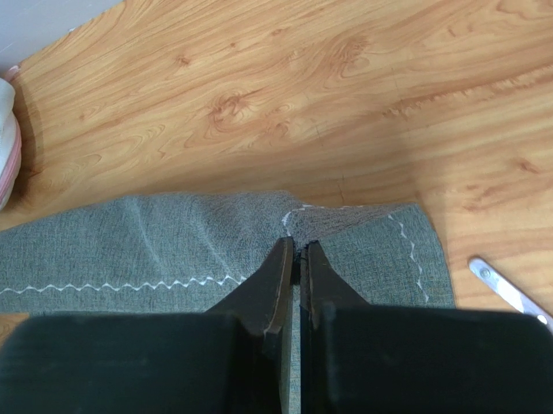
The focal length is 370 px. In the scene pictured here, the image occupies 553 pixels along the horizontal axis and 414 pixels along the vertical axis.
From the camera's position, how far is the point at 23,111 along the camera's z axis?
0.47m

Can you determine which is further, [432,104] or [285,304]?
[432,104]

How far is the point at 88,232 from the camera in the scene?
0.33 m

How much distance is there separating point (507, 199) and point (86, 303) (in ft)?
1.17

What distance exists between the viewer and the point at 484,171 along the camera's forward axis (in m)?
0.26

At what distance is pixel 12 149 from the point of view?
436mm

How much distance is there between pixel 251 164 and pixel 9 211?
362 mm

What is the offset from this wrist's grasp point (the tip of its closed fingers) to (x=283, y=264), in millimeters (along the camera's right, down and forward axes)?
(-5, 1, -36)

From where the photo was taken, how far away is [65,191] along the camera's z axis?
450 millimetres

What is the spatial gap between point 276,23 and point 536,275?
28.8cm

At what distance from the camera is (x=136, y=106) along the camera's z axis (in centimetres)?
39.7

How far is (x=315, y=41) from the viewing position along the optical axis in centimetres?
31.1

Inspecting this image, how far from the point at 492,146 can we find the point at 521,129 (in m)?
0.02

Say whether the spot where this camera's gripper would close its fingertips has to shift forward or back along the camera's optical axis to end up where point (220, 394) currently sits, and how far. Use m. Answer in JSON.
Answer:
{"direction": "back", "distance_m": 0.116}

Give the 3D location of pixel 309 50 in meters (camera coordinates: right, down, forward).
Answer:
(0.028, -0.133, 0.313)

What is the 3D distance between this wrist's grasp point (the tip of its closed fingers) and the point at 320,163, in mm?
176

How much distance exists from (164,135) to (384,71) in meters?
0.22

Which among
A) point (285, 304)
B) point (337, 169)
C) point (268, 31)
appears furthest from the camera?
point (268, 31)

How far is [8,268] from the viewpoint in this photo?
1.129ft

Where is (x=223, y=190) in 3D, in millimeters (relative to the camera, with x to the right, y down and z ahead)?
(-50, -16, 358)

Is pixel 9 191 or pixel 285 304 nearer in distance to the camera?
pixel 285 304

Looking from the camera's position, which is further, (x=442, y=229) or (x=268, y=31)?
(x=268, y=31)

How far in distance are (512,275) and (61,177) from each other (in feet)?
1.55

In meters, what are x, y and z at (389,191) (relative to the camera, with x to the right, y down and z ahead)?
(0.090, -0.013, 0.291)

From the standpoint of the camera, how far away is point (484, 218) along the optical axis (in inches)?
10.32

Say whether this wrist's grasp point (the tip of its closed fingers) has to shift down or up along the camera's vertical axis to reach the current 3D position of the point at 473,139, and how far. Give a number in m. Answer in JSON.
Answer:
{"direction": "up", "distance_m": 0.066}

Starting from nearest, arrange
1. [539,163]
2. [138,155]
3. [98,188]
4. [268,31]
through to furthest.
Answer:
[539,163] → [268,31] → [138,155] → [98,188]
